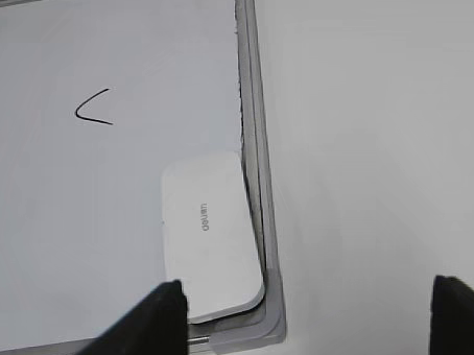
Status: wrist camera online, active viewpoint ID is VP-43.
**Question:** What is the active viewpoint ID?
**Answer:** The active viewpoint ID is VP-43.

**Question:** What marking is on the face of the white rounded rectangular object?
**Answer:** It has small grey lettering printed on it.

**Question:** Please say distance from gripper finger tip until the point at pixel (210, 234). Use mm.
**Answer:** 226

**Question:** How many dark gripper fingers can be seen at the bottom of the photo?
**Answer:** Two

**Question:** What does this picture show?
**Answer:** A white rounded rectangular object lies in the corner of a shallow grey-white tray or box on a pale surface, with dark gripper fingers at the bottom edge.

